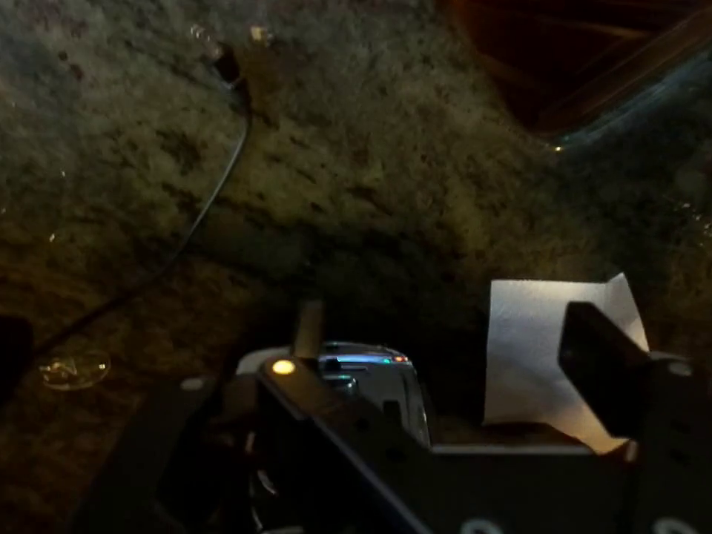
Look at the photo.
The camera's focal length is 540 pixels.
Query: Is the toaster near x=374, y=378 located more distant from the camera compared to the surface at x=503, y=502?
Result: Yes
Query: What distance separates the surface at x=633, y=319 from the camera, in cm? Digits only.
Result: 49.3
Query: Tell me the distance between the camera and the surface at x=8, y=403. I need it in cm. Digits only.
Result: 46.8
